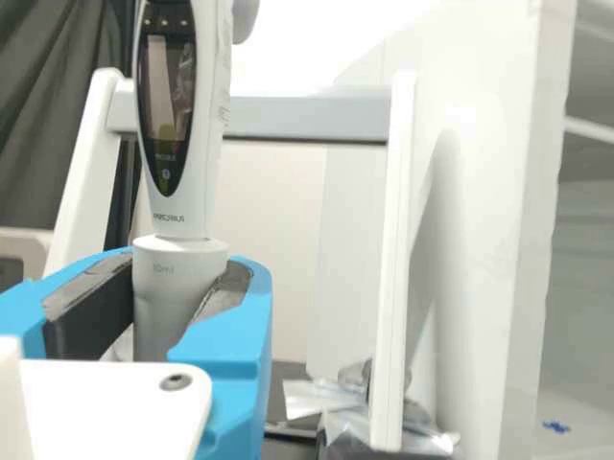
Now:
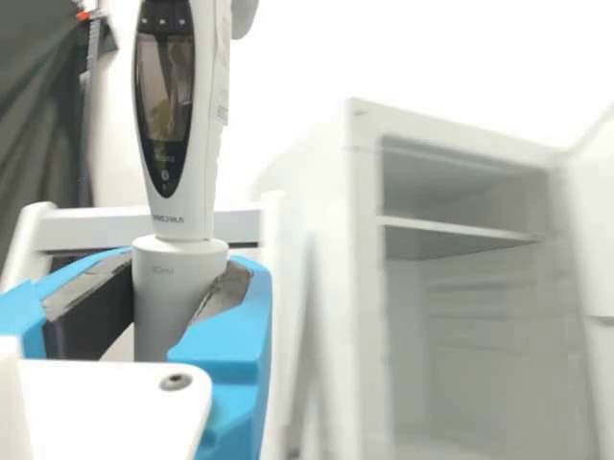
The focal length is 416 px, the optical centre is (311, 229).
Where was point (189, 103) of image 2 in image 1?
moved
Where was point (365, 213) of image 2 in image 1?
[549, 106]
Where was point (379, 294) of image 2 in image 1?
[552, 219]
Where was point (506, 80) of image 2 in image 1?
out of view
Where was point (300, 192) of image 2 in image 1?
[428, 80]
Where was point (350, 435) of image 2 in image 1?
[491, 384]
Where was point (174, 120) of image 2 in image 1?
moved
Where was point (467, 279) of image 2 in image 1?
[597, 210]
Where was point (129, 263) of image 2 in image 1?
on the gripper
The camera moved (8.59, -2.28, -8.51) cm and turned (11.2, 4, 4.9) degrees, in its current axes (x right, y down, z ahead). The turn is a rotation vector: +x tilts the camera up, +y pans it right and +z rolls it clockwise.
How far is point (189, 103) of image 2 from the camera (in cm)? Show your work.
In image 1: it moved, so can't triangulate
Depth ≈ 10.5 cm
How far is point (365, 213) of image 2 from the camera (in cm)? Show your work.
In image 1: (549, 106)
Lens distortion: small
With the camera's turn undone = (549, 106) rotated by (-11.2, -4, -4.9) degrees = (496, 176)
Parallax in x = 496 − 365 = 131 px
Pixels from centre = 496 − 311 = 185 px
Depth = (focal length × move right − pixels from centre × move ahead) / parallax = (416 × 8.59 − 185 × (-8.51)) / 131 = (3573.44 − (-1574.35)) / 131 = 5147.79 / 131 = 39.3 cm
